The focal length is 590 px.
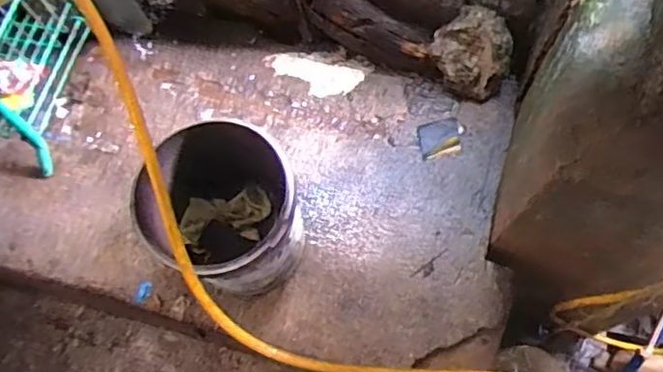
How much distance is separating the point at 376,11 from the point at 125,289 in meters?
0.663

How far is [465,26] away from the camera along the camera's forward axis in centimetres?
101.4

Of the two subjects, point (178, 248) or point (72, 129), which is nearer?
point (178, 248)

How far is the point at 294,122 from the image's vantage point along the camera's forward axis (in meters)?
1.130

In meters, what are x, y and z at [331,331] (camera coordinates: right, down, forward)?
(0.000, 0.248, 0.990)

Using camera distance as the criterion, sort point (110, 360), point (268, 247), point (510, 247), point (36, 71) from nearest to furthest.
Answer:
1. point (268, 247)
2. point (510, 247)
3. point (36, 71)
4. point (110, 360)

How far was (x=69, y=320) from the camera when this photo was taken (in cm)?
161.2

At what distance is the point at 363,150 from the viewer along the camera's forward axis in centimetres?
109.9

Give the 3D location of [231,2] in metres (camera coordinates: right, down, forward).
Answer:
(-0.209, -0.383, 1.274)

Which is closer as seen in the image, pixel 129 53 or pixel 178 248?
pixel 178 248

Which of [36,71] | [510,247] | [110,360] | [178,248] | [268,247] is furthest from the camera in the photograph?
[110,360]

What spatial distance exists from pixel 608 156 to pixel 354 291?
48.0cm

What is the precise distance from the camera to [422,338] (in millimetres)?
960

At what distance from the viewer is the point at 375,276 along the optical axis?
101.0 centimetres

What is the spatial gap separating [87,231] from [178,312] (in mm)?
250

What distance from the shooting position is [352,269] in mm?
1017

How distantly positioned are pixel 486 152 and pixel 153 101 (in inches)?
25.28

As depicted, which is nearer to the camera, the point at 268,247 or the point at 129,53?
the point at 268,247

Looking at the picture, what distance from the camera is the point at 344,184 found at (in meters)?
1.078

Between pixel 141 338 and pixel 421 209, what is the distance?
91.9cm

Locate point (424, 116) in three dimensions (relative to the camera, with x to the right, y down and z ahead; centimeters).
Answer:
(17.3, -12.9, 110.7)

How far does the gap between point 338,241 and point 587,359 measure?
31.48 inches

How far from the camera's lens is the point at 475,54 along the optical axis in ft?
3.407
